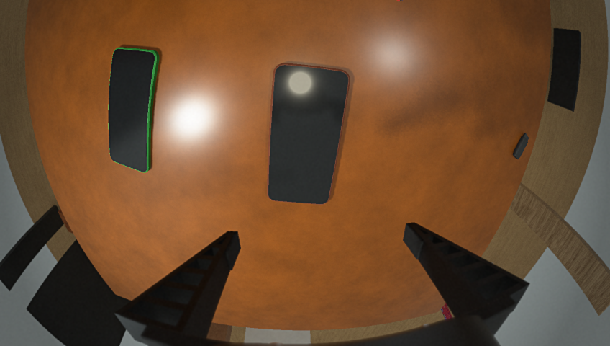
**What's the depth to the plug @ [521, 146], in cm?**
22.6 cm.

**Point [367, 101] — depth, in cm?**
21.2 cm.

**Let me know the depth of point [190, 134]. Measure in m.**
0.222 m.

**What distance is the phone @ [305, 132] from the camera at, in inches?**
8.6 in.

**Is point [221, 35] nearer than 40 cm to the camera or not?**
Yes.

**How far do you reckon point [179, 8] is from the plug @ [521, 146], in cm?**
49.0 cm.

